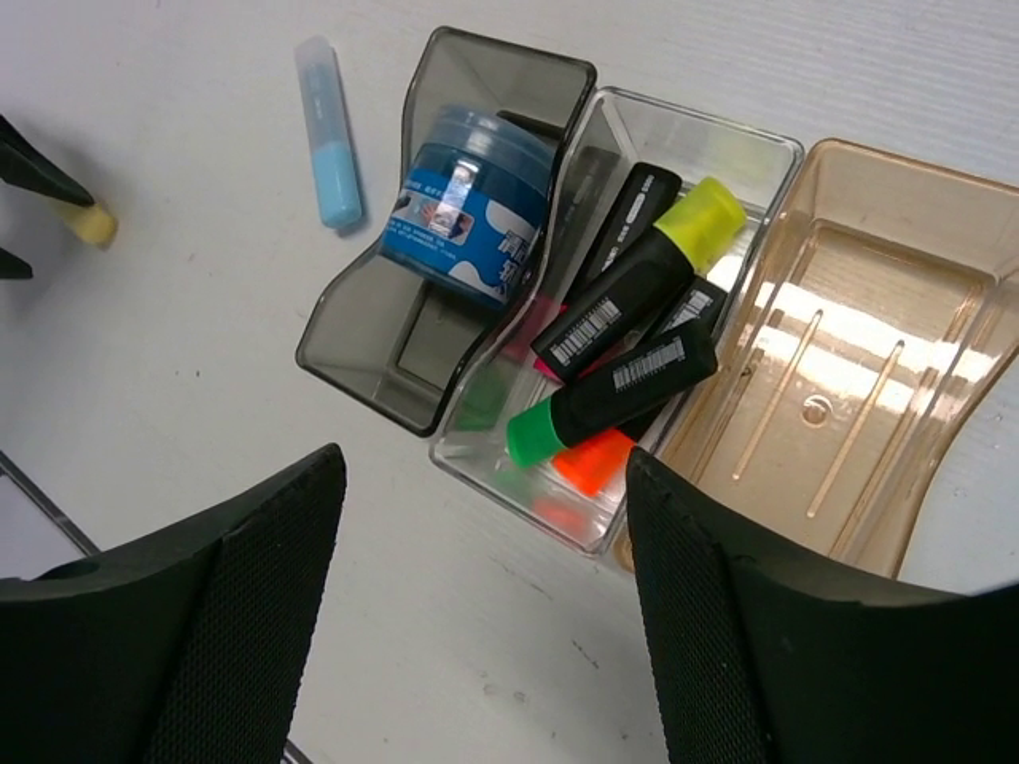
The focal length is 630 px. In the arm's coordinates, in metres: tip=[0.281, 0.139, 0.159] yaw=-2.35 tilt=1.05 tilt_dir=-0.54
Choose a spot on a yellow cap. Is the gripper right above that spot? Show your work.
Yellow cap: pixel (702, 223)
Where the gripper would land: (614, 462)
Error right in the image ≈ 0.041 m
Error up in the image ≈ 0.099 m
Image right, in the arm's axes = (cos(yaw), sin(yaw)) = (cos(-2.35), sin(-2.35)) = (-0.703, -0.711)
Image up, in the arm's axes = (-sin(yaw), cos(yaw)) = (0.711, -0.703)
Move = error right × image right + error up × image up = 0.041 × (-0.703, -0.711) + 0.099 × (0.711, -0.703) = (0.042, -0.099) m
Target = tip + move = (0.281, 0.139) + (0.042, -0.099) = (0.323, 0.040) m
Distance to move = √(0.042² + (-0.099)²) = 0.108 m
Lined up (within 0.02 m)? 0.108 ≥ 0.02, so no
